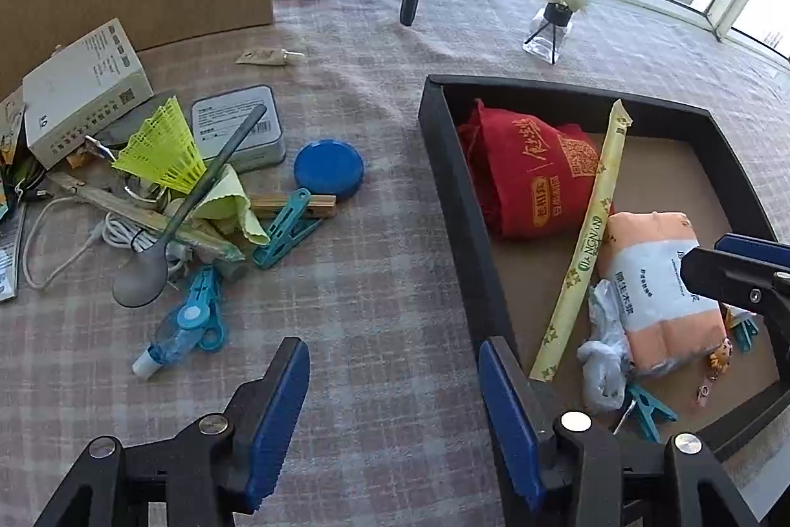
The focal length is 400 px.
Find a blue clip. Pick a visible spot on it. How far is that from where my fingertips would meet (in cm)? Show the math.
Where the fingertips would meet: at (394, 344), depth: about 13.1 cm
Blue clip: at (288, 230), depth: about 23.9 cm
Forward = object depth - fingertip depth = 23.9 - 13.1 = 10.8 cm
Right of the fingertips: about -6.5 cm
Down from the fingertips: about -4.1 cm
Total distance = sqrt(forward^2 + right^2 + down^2) = sqrt(10.8^2 + (-6.5)^2 + (-4.1)^2) = 13.3 cm
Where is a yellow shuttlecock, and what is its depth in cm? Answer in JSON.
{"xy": [162, 153], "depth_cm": 20.8}
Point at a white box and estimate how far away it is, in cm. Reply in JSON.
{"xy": [94, 81], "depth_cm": 24.1}
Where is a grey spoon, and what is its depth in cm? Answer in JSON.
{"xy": [140, 280], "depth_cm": 19.6}
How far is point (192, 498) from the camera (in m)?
0.053
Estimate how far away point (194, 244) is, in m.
0.215
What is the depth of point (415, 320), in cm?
24.1
